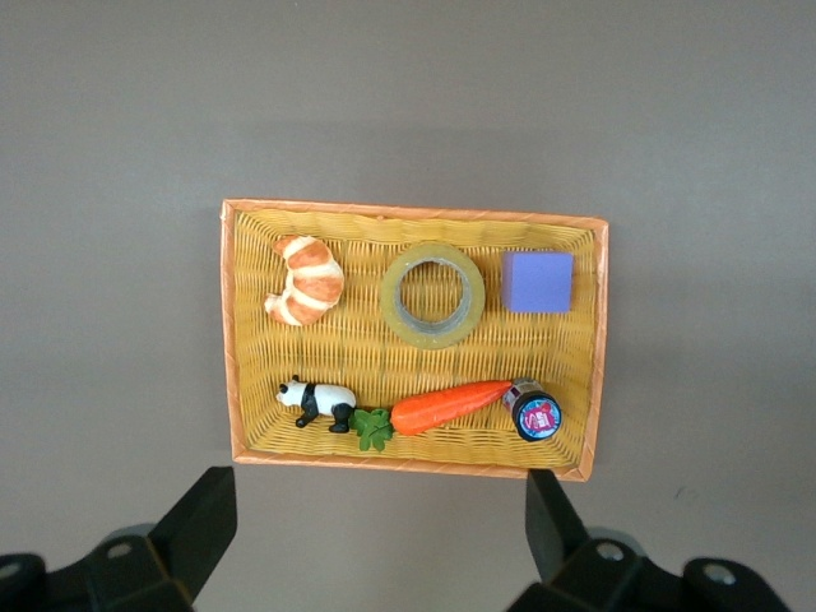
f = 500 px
Along the camera axes (x right, y up, z forward), how far is the small bottle from the camera in each direction? Give signed values in millimetres.
Answer:
(123, -98, 500)
Assuming camera axes x right, y up, z forward, what's the position vector of the toy carrot with respect to the gripper fingertips, in millimetres?
Answer:
(16, -53, 394)
What is the position of the tape in millimetres, measured from the camera along the axes x right, y up, z forward?
Answer:
(15, -25, 524)
Determine where the croissant lies with respect to the gripper's fingertips, reporting x, y, z in millimetres with camera axes x right, y up, z forward.
Answer:
(-91, 95, 354)
